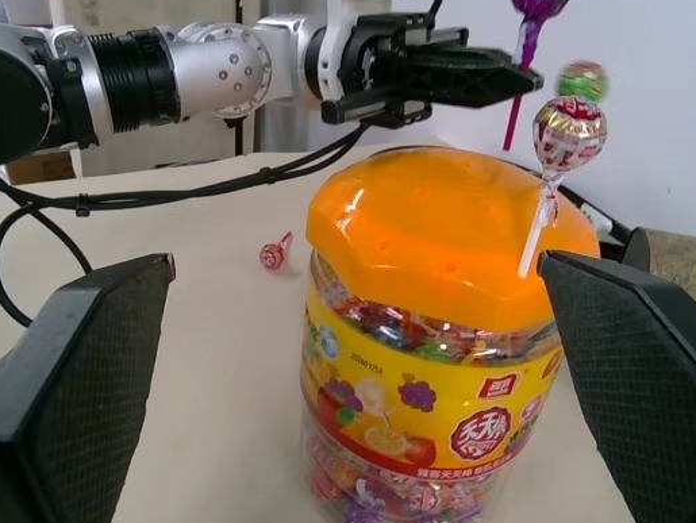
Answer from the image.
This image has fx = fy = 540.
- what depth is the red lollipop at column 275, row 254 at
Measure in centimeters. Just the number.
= 54.0
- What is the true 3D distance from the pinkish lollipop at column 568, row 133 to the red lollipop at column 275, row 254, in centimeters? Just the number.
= 38.6
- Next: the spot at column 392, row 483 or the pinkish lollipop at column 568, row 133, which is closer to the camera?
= pinkish lollipop at column 568, row 133
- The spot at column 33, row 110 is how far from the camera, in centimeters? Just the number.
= 25.7
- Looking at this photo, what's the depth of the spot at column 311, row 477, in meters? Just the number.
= 0.340
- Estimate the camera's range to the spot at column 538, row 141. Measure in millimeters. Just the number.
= 197
